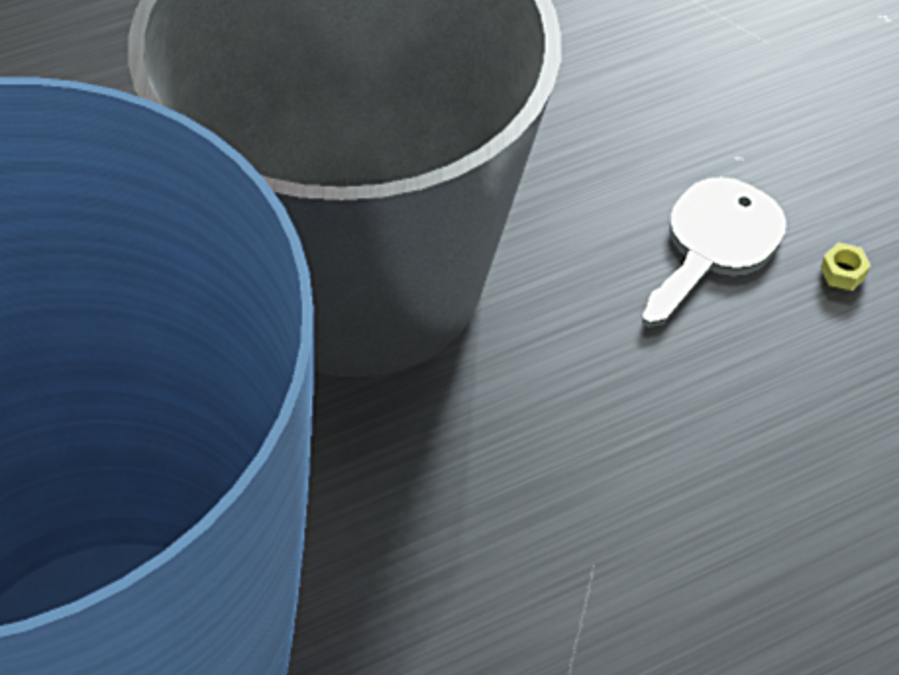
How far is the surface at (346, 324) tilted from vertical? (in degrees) 9 degrees
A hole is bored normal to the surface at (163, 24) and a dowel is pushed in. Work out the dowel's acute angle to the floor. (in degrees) 10 degrees
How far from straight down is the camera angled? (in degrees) 35 degrees
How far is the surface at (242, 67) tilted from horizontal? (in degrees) 80 degrees
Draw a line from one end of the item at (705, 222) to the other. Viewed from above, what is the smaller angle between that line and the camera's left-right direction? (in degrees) 53 degrees
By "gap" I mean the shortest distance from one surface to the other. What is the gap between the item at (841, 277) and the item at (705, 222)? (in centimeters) 1.1cm
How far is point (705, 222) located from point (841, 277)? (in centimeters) 3.5cm
